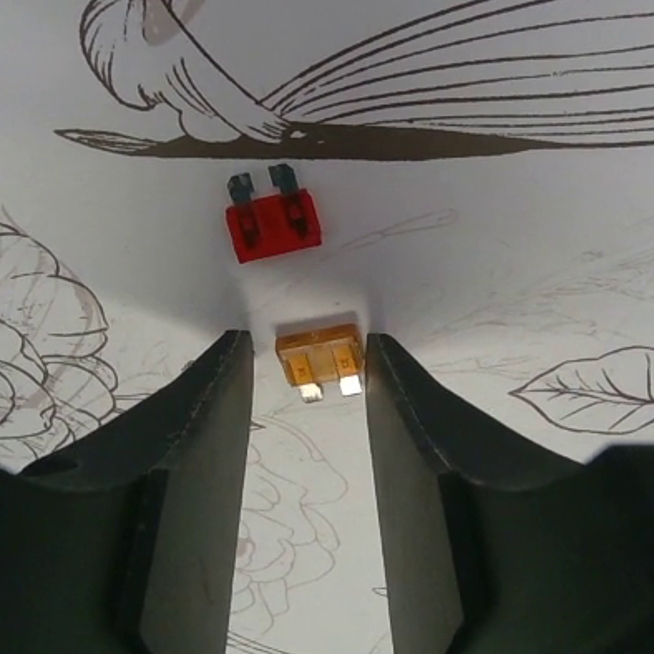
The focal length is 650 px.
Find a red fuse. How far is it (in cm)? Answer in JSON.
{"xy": [278, 223], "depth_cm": 13.8}
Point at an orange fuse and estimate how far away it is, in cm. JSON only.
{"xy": [316, 356], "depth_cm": 15.1}
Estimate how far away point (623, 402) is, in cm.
15.9
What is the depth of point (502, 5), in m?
0.121
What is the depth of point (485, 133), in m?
0.132
